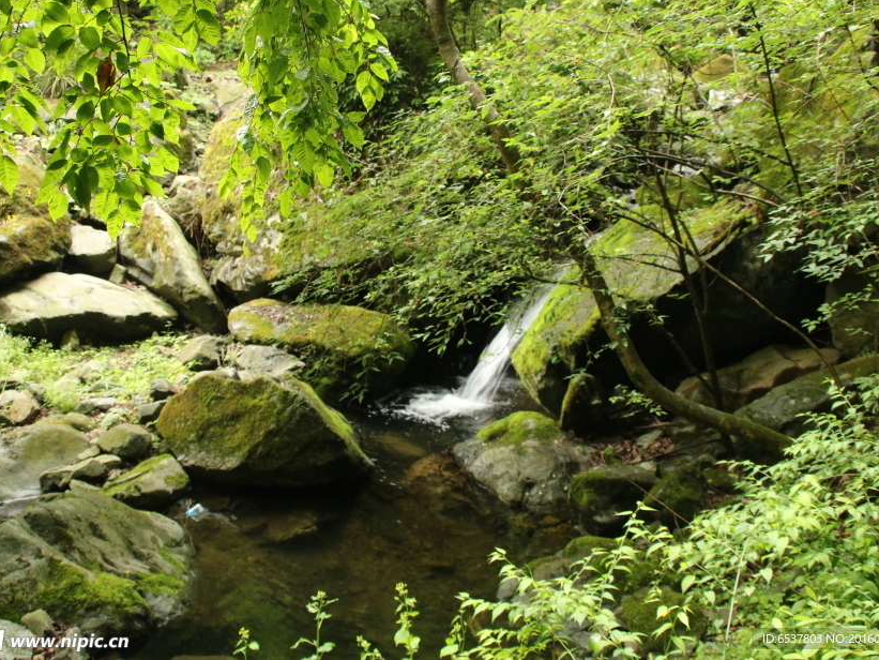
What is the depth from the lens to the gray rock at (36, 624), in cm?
353.5
